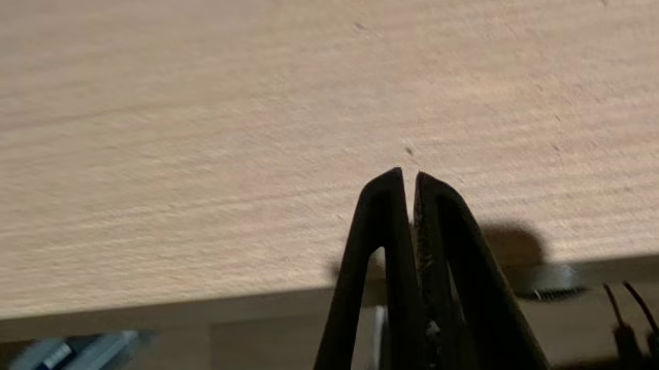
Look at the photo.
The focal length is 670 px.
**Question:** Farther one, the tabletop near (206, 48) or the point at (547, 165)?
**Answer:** The tabletop near (206, 48).

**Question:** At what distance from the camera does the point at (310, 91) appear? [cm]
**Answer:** 24.6 centimetres.

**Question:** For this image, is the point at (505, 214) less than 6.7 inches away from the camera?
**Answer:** No.

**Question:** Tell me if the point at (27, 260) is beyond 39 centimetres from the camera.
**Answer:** No.

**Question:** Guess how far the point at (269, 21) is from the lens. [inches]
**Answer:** 10.2 inches.

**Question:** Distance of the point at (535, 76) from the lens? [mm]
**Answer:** 234 millimetres.

